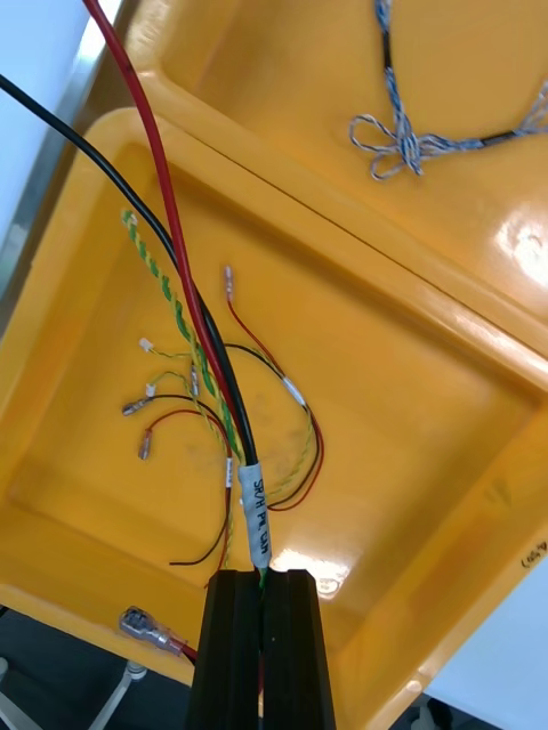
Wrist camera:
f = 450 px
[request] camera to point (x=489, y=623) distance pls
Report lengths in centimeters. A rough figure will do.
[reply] Roughly 38 cm.
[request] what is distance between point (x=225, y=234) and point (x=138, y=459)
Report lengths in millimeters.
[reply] Roughly 170 mm.
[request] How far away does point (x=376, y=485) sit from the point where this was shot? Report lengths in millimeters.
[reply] Roughly 333 mm.
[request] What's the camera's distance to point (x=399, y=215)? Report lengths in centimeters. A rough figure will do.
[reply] Roughly 28 cm.
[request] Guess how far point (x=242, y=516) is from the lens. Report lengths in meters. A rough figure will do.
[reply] Roughly 0.34 m.
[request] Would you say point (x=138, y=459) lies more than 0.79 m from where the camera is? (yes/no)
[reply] No.
